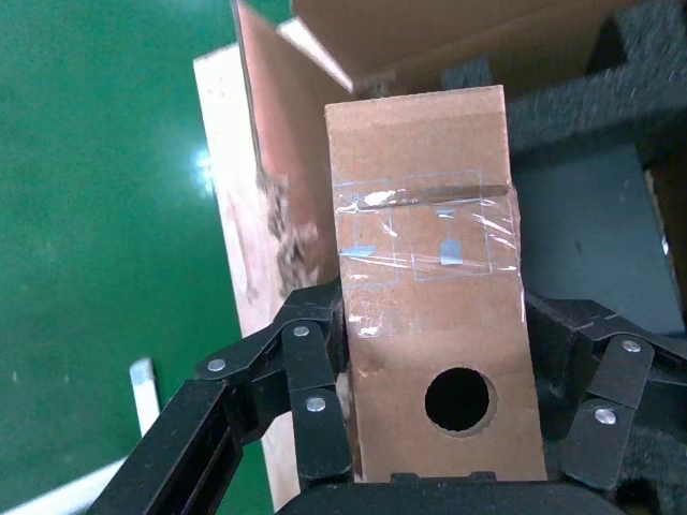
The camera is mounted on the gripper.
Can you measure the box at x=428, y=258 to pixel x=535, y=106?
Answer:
0.154 m
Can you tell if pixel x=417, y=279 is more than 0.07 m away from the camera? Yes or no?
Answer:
yes
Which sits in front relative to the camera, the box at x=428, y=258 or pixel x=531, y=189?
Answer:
the box at x=428, y=258
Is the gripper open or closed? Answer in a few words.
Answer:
Partly open, fingers apart
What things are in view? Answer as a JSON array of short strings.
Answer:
["black gripper fingers", "cardboard box with a round hole", "clear tape", "open cardboard box", "dark grey foam", "dark flat panel", "green floor", "white strips on the floor"]
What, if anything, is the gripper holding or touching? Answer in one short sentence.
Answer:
It appears to be holding a brown cardboard box between its fingers.
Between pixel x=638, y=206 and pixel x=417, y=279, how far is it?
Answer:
0.220 m
